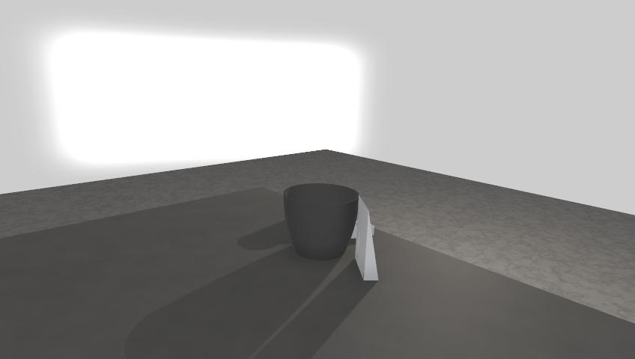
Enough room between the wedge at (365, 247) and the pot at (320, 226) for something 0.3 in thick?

no

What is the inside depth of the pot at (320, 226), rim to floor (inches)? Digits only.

4.9

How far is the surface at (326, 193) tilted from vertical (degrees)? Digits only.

3

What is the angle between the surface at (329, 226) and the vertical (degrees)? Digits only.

7

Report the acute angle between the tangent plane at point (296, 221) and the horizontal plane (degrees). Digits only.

83

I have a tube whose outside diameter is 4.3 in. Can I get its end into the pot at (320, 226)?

yes

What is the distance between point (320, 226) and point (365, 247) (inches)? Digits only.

4.0

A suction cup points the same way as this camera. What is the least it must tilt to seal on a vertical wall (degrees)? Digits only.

15

